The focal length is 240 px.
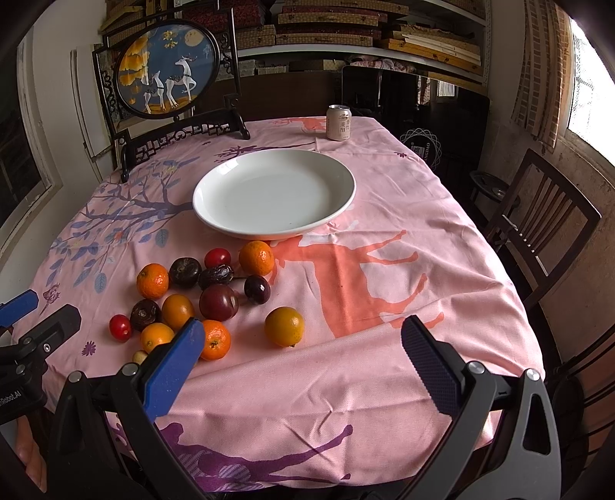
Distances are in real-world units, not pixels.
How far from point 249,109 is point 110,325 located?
129.2 cm

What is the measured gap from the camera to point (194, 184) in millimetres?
417

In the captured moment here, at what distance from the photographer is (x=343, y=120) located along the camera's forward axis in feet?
1.717

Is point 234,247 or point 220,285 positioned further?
point 234,247

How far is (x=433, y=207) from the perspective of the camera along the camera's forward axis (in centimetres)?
34.2

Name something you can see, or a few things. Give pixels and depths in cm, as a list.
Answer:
- white plate [338,169]: 38.9 cm
- pink tablecloth [384,215]: 33.8 cm
- can [338,123]: 53.0 cm

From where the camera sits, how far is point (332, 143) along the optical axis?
21.71 inches

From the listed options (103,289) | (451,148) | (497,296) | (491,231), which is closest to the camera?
(497,296)

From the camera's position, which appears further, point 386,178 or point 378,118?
point 378,118

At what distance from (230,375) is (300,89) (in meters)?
1.319

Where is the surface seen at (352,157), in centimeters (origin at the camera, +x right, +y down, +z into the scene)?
(10.4, -20.1, 47.3)

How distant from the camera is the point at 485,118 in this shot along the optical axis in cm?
96.6

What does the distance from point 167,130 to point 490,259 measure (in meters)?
0.793

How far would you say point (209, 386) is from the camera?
0.170 m

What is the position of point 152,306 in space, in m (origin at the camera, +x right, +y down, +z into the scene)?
(-0.169, 0.061, 0.219)

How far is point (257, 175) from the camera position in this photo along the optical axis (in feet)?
1.387

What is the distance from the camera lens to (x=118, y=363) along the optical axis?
17.9cm

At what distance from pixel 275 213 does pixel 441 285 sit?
9.63 inches
